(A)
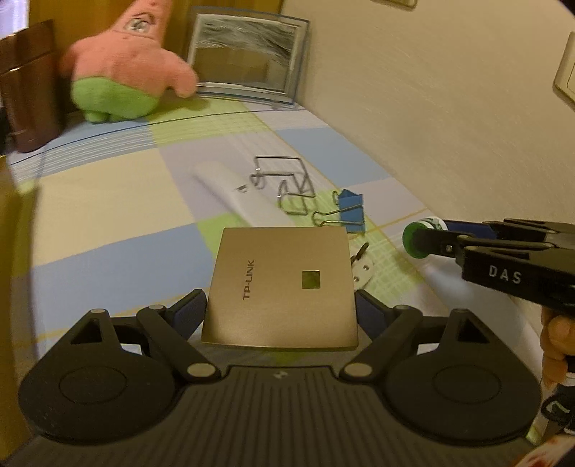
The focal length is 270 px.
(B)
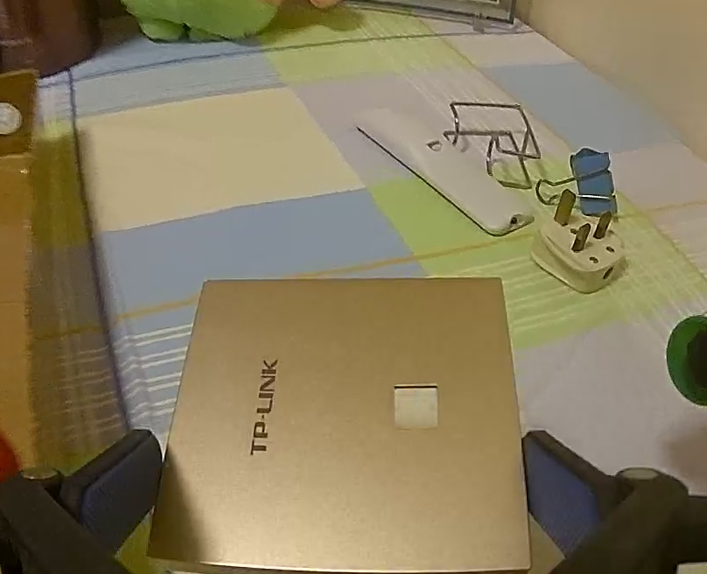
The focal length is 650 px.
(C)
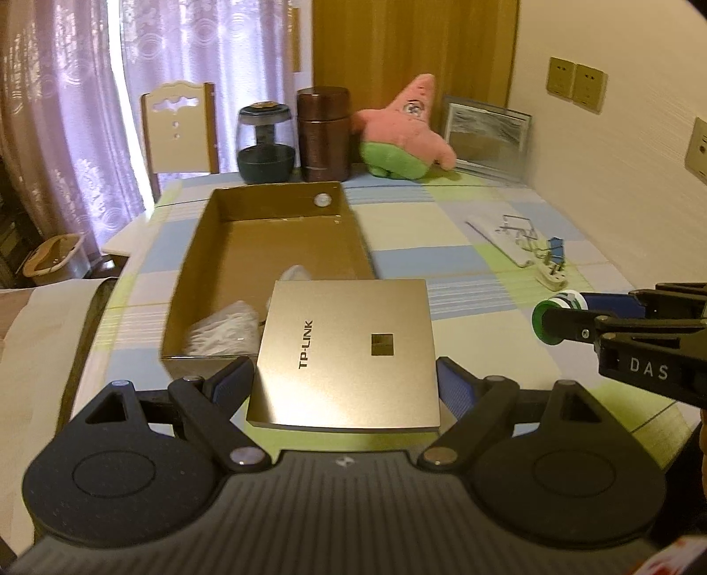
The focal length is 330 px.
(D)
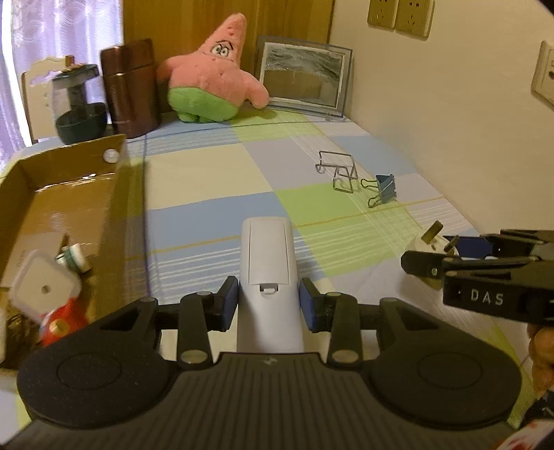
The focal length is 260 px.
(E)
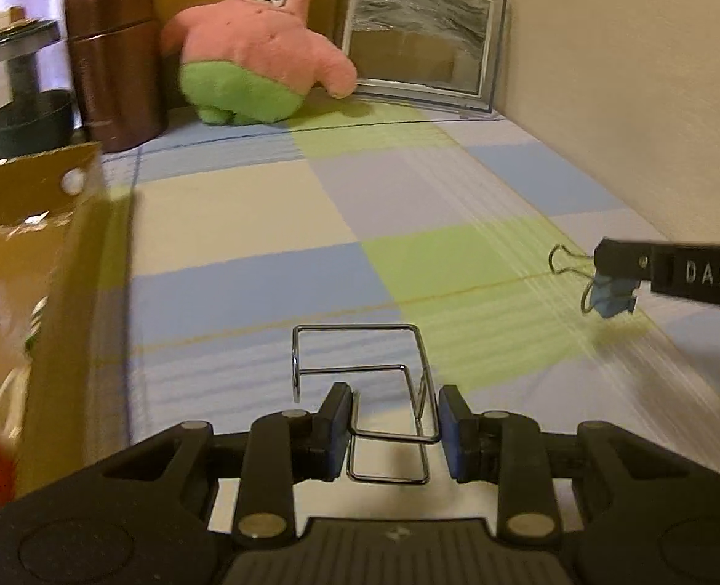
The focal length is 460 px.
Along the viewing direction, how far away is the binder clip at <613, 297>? 212 mm
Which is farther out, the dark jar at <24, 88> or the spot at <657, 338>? the dark jar at <24, 88>
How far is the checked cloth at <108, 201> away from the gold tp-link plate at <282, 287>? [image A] 203 mm
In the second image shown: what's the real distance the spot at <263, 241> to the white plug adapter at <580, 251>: 181 mm
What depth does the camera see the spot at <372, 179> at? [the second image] 421 mm
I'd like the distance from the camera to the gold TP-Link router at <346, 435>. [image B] 151 mm
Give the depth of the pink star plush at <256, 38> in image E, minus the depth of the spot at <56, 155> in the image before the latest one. 123 mm
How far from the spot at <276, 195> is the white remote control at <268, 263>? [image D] 194 mm
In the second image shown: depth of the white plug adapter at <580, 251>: 357 mm
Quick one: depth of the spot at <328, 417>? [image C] 134 mm
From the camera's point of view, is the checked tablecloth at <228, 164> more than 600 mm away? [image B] no
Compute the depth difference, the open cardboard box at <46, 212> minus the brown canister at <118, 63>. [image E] -57 mm
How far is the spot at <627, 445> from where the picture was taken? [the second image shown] 288 mm
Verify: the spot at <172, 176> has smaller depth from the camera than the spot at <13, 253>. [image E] no
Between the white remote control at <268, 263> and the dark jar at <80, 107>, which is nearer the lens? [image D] the white remote control
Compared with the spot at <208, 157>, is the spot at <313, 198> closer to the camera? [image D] yes
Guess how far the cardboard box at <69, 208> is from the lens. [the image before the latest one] 285 mm
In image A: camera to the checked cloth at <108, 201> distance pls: 233 mm
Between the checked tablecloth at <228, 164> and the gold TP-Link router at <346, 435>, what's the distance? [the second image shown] 308 mm
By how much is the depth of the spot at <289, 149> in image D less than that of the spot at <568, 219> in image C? 150 mm
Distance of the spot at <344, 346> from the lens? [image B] 167 mm
